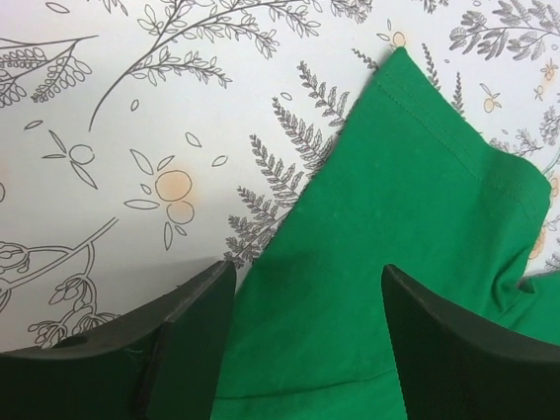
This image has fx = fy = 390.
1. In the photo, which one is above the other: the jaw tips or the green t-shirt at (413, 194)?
The green t-shirt at (413, 194)
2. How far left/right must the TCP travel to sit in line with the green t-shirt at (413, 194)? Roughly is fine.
Right by 5cm
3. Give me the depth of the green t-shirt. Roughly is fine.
19cm
